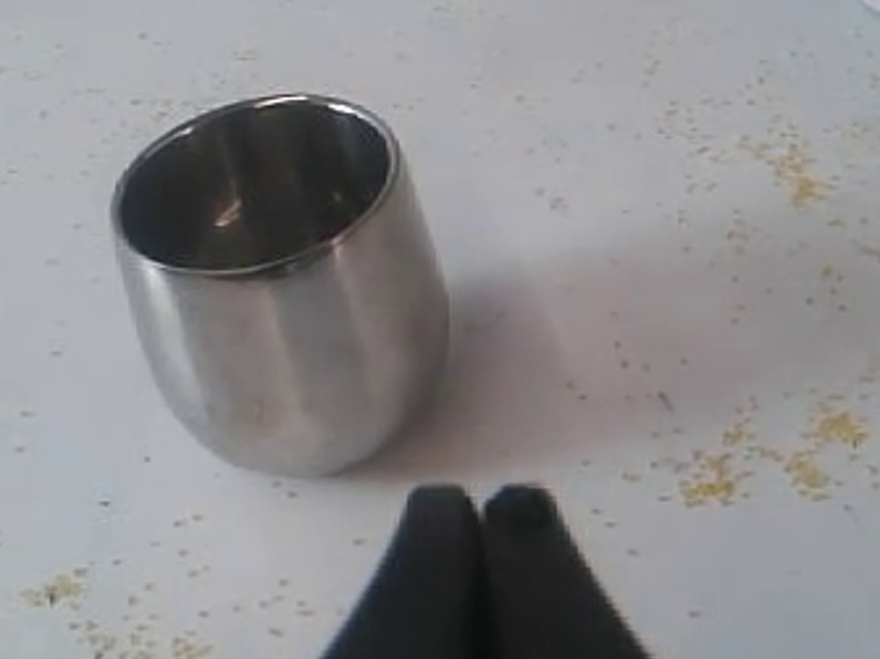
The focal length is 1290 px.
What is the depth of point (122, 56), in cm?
49.7
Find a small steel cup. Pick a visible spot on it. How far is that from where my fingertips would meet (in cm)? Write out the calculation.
Where the fingertips would meet: pixel (478, 581), depth ≈ 12.0 cm
Small steel cup: pixel (287, 295), depth ≈ 27.1 cm
Forward = object depth - fingertip depth = 27.1 - 12.0 = 15.1 cm
Right of the fingertips ≈ -3.8 cm
Down from the fingertips ≈ -2.0 cm
Distance = sqrt(forward^2 + right^2 + down^2) = sqrt(15.1^2 + (-3.8)^2 + (-2.0)^2) = 15.7 cm
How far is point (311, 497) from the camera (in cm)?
31.5
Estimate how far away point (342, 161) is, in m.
0.313
